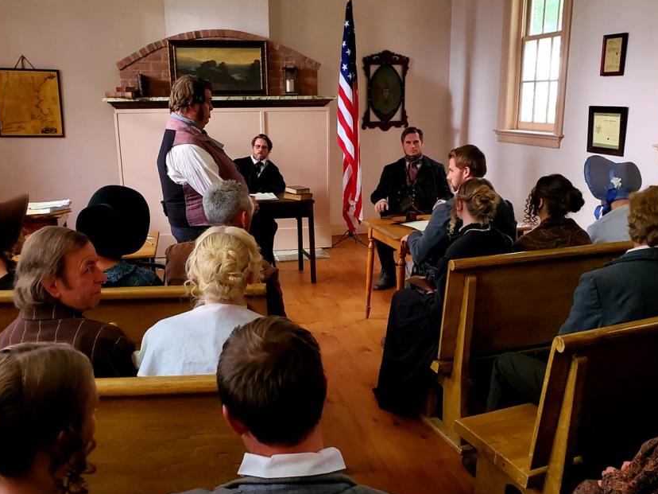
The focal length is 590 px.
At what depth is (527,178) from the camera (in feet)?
18.9

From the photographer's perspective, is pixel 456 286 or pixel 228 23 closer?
pixel 456 286

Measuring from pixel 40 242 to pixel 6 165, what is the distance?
194 inches

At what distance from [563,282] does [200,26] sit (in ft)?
14.8

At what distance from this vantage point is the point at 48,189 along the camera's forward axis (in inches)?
235

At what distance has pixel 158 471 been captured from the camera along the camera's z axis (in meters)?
1.46

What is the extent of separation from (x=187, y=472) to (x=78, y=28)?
216 inches

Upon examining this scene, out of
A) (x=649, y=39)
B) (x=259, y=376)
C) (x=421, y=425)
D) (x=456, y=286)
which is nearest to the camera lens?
(x=259, y=376)

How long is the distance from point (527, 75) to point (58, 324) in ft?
17.6

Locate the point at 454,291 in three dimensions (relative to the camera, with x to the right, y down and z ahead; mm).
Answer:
(505, 179, 2387)

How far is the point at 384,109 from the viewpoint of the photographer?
675 centimetres

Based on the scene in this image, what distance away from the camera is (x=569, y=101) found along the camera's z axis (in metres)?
5.13

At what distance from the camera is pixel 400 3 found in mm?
6586

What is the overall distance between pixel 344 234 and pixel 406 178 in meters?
1.88

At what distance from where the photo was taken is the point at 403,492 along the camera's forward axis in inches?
91.5

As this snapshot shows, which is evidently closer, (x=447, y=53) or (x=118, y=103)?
(x=118, y=103)

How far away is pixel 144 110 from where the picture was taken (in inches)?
219

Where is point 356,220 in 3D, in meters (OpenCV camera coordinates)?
(0.31, -0.30, 6.73)

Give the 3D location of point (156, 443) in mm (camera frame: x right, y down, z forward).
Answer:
(-428, 486, 1443)

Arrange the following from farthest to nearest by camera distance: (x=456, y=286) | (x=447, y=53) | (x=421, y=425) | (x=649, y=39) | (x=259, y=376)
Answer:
(x=447, y=53), (x=649, y=39), (x=421, y=425), (x=456, y=286), (x=259, y=376)

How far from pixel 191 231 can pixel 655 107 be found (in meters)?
3.35

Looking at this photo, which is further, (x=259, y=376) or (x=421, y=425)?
(x=421, y=425)

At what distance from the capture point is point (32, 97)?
5744mm
